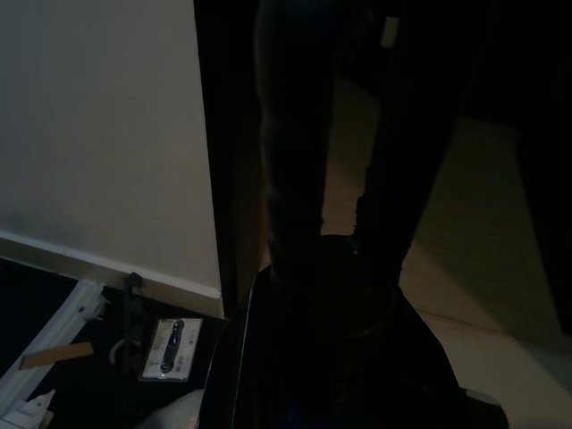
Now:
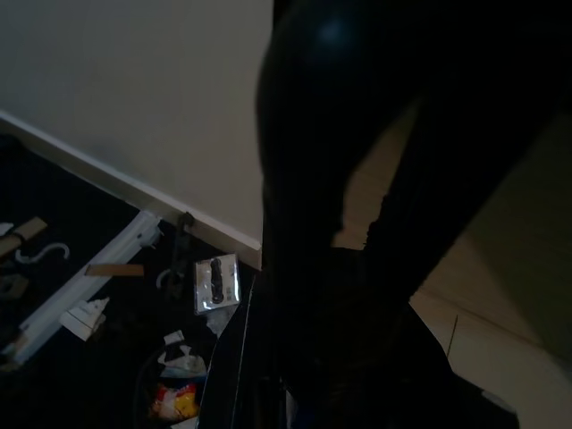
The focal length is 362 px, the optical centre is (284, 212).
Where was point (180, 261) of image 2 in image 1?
[134, 328]
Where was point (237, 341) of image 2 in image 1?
on the gripper
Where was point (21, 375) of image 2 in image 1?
out of view
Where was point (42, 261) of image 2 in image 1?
out of view
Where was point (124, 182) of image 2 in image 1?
[55, 253]
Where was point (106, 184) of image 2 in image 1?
[34, 259]
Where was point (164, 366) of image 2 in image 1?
out of view
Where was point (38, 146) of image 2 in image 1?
out of view
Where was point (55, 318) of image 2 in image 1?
out of view
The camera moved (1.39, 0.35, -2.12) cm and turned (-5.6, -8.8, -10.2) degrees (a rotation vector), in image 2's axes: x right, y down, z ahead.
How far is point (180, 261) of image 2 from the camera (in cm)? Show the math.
Match in image 1: (134, 328)
Lens distortion: small
Corrected for the turn = (134, 328) rotated by (5.6, 8.8, 10.2) degrees = (184, 264)
Parallax in x = 184 − 180 = 4 px, too small to triangulate
Estimated depth ≈ 77.0 cm
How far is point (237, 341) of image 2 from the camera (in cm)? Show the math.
Match in image 1: it moves with the camera, so can't triangulate
Estimated depth ≈ 7.0 cm
